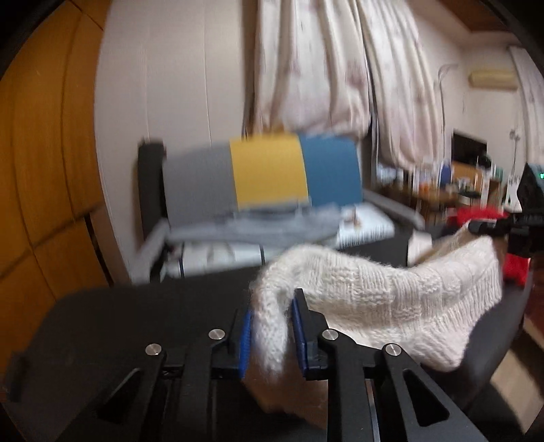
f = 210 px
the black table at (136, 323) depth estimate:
36.7 centimeters
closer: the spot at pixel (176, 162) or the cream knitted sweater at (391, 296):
The cream knitted sweater at (391, 296)
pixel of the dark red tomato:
No dark red tomato visible
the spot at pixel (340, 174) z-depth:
116.0 centimeters
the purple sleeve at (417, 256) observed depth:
Not in view
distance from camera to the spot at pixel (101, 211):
104.1 centimeters
